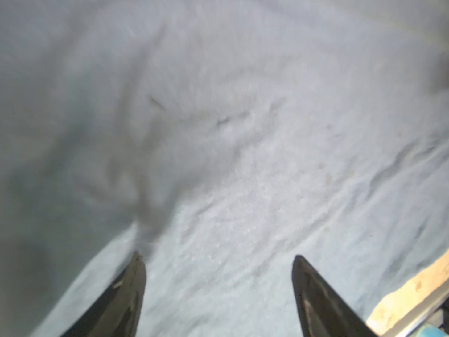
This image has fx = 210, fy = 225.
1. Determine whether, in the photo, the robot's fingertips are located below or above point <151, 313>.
above
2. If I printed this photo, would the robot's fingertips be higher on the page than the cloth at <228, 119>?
no
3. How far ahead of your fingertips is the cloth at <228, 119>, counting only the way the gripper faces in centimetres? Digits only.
7.6
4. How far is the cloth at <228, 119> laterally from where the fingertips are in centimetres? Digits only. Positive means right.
0.9
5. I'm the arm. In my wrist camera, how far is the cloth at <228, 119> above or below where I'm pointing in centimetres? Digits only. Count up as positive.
3.8
